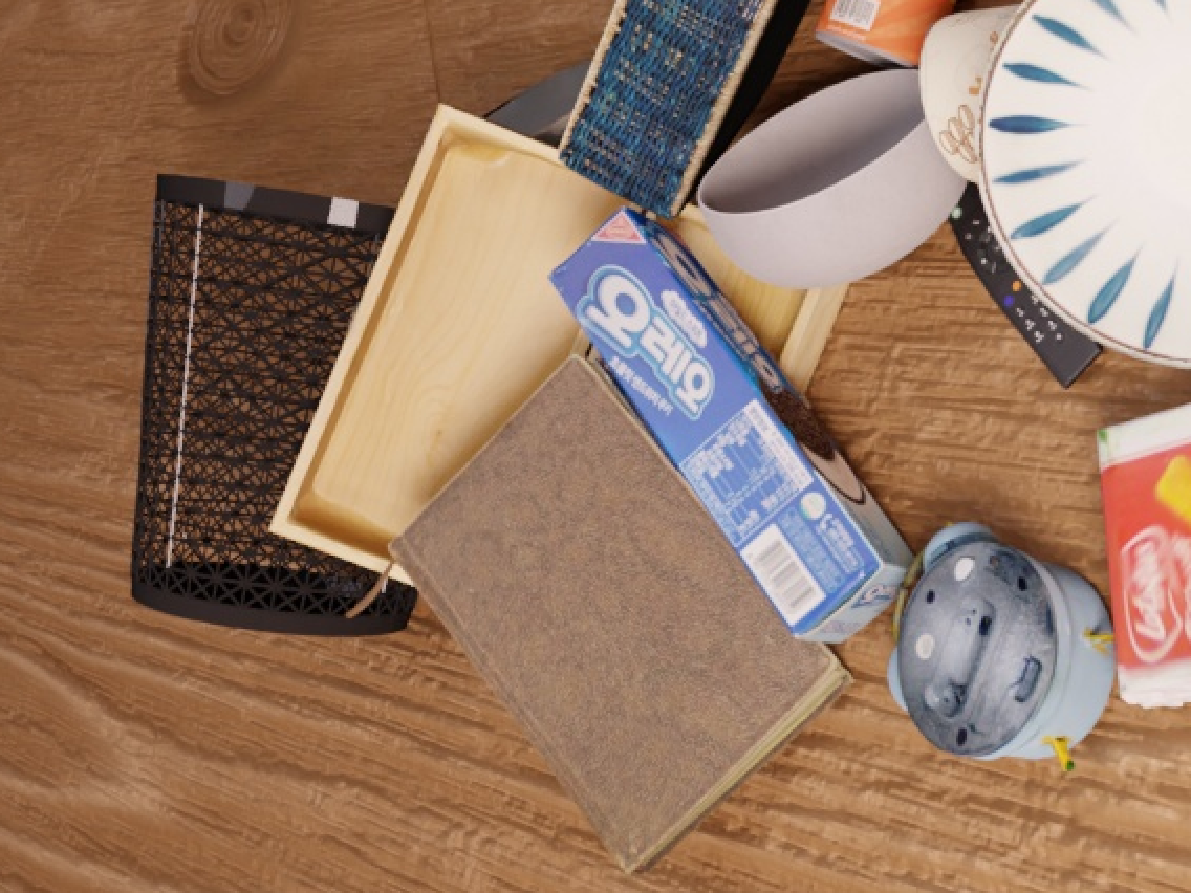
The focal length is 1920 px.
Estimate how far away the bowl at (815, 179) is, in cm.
93.4
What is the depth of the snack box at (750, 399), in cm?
91.8
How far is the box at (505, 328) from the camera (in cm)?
102.6
